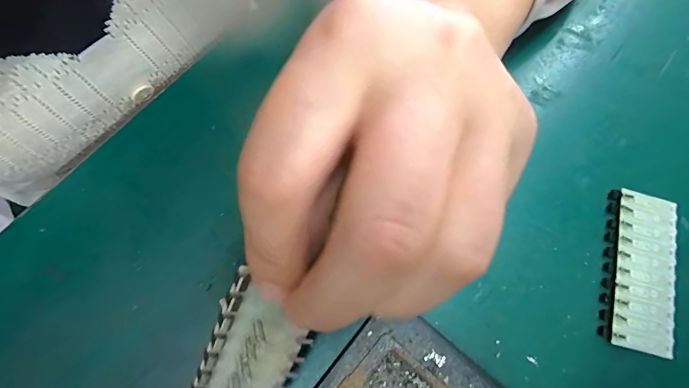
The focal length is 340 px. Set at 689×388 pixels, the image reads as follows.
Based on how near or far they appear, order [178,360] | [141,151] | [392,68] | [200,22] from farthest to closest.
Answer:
[200,22]
[141,151]
[178,360]
[392,68]

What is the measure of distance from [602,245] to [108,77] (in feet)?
0.974

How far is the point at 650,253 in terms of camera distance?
0.569ft

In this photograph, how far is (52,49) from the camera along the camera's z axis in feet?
0.604

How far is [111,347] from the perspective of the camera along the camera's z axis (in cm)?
17.9

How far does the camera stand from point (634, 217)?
177mm

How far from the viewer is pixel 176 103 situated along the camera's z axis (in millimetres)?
203

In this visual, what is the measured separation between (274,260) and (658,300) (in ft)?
0.653

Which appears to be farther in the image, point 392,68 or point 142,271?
point 142,271

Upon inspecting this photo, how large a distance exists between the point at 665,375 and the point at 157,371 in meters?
0.251

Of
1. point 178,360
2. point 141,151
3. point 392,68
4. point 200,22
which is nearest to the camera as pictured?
point 392,68

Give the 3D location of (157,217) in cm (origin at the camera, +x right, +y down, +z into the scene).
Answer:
(-10.1, 1.3, 18.9)

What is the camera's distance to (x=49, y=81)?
7.51 inches

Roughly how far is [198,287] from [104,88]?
0.135 m

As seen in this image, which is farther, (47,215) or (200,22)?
(200,22)

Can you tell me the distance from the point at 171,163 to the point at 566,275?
0.224 m

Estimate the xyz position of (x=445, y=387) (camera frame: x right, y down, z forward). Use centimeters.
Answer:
(4.6, 8.7, 15.3)

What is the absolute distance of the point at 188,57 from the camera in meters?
0.234

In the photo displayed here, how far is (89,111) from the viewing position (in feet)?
0.696

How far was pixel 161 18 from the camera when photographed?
0.680 feet

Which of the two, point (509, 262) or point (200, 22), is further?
point (200, 22)

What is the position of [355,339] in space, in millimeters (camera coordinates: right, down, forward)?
(5, 69, 162)

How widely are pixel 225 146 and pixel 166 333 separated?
10.3cm
